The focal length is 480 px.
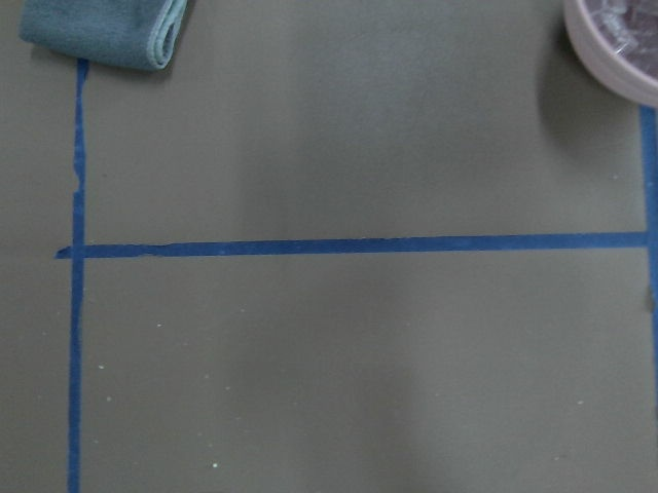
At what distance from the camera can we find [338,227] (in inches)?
13.10

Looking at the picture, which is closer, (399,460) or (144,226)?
(399,460)

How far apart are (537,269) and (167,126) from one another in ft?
0.923

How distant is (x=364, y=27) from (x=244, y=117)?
0.353 ft

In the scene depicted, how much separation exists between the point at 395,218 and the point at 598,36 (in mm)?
157

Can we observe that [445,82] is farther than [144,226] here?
No

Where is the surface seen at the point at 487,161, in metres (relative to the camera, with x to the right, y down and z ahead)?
(0.107, -0.056, 0.322)

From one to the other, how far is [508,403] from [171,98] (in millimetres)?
321

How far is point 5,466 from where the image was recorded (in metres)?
0.355

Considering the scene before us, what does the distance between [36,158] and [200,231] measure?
0.481 ft

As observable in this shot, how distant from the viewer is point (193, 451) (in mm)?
337

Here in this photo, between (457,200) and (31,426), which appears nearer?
(457,200)

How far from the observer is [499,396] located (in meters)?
0.312

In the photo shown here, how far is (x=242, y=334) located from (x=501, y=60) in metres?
0.262

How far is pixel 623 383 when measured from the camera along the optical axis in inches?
11.91

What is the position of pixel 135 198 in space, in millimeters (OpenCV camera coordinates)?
(-145, -35, 354)

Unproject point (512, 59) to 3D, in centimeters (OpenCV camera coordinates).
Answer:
(12.4, -12.7, 32.4)

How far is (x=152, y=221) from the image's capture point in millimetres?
351

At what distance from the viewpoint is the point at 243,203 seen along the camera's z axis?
34.3cm

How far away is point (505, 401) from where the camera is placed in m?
0.311

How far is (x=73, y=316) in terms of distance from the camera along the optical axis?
355 millimetres
